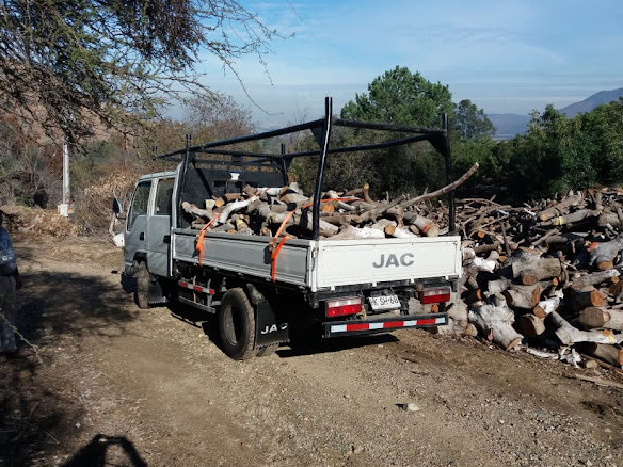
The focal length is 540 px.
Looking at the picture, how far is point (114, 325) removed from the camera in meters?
8.02

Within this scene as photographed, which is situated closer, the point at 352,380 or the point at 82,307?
the point at 352,380

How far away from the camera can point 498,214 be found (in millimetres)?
11170

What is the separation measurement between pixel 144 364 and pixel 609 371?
17.9 ft

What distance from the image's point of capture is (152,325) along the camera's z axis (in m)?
8.08

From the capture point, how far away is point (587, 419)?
4.82 metres

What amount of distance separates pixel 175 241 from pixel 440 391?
429cm

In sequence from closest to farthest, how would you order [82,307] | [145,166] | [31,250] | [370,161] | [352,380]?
[352,380] < [82,307] < [145,166] < [31,250] < [370,161]

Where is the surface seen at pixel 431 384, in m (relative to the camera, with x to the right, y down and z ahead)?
(1.25, 1.57, 5.60)

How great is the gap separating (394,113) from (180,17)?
81.6 feet

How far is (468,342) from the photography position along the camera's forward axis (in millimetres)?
7159

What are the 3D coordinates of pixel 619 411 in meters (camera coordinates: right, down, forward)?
(2.90, 1.67, 5.07)

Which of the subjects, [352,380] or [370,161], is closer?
[352,380]

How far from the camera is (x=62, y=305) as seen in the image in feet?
30.5

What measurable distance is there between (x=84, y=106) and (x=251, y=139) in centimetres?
245

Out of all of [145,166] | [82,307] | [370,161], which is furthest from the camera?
[370,161]

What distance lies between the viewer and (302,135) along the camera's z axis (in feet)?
81.9

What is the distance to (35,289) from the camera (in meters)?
10.9

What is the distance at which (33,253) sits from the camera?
16591 millimetres

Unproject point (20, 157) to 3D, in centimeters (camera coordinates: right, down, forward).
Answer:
(-473, -124, 883)

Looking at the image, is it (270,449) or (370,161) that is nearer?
(270,449)

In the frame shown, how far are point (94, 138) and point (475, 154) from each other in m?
20.5

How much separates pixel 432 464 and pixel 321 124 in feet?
10.3
